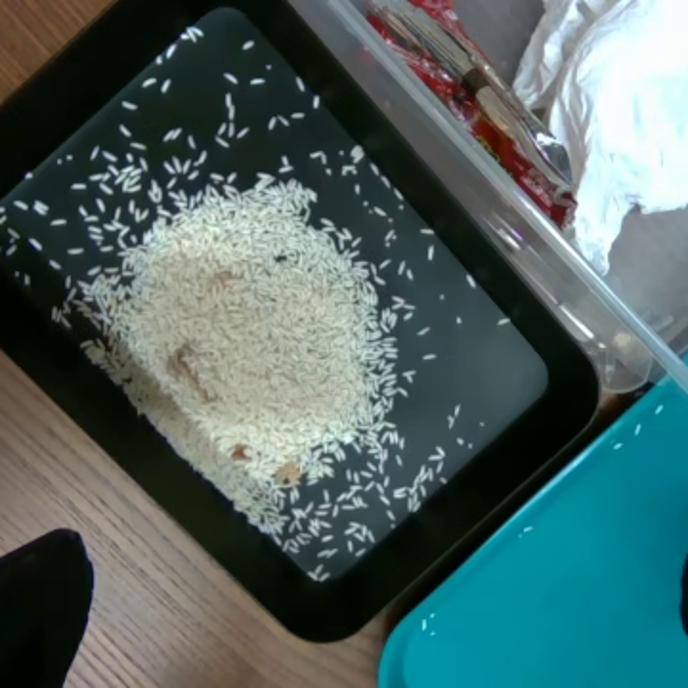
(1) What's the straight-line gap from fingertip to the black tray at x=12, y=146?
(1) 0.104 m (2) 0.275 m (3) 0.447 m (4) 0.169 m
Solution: 2
